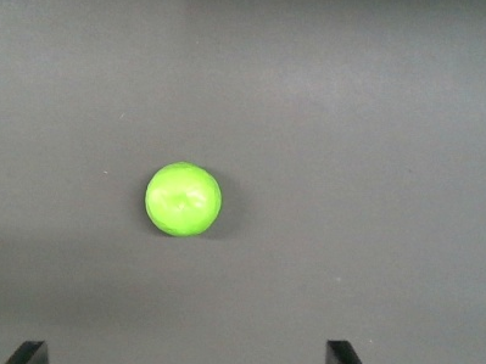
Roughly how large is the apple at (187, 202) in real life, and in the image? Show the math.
Actual span ≈ 7.7 cm
Edges: (148, 183), (217, 217)
Span in pixels = √((217 − 148)² + (217 − 183)²) = 77 px
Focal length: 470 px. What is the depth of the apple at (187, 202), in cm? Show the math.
Depth = focal length × actual span ÷ span in pixels = 470 × 7.7 ÷ 77 = 47.0 cm
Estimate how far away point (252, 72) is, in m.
0.508
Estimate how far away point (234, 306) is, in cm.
54.7
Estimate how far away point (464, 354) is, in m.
0.553
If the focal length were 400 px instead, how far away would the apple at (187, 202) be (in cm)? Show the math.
Depth = focal length × actual span ÷ span in pixels = 400 × 7.7 ÷ 77 = 40.0 cm
